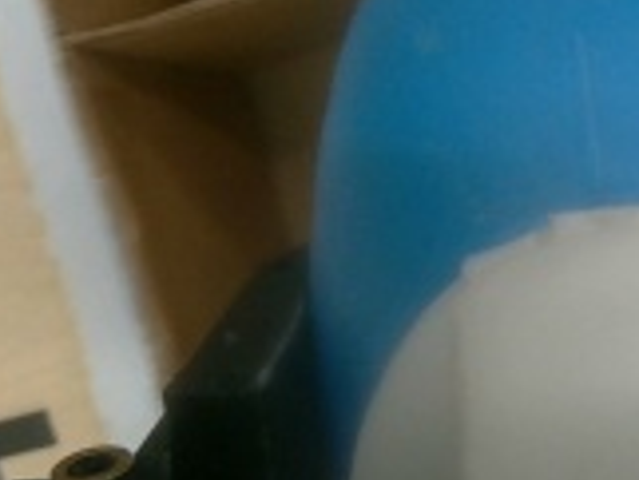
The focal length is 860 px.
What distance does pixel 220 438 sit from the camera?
0.249 feet

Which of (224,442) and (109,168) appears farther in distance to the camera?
(109,168)

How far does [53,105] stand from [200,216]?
0.566 feet

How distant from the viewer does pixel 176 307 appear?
0.309m

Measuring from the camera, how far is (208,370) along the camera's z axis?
0.080 metres

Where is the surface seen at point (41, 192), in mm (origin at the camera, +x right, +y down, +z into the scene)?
(-140, -24, 489)

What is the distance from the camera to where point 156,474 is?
0.242 feet

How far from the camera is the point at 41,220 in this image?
49.1 cm

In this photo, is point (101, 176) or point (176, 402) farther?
point (101, 176)

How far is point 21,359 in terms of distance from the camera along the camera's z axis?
0.516 meters

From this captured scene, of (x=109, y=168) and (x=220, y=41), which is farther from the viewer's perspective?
(x=220, y=41)

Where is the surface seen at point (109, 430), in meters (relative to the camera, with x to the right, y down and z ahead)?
(-0.110, 0.103, 0.493)

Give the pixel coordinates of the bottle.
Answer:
[593, 97]

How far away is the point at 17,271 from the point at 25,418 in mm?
83

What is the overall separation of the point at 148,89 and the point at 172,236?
55mm

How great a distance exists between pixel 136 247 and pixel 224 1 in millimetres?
83

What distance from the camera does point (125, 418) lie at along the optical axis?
0.489 metres

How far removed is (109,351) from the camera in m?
0.488
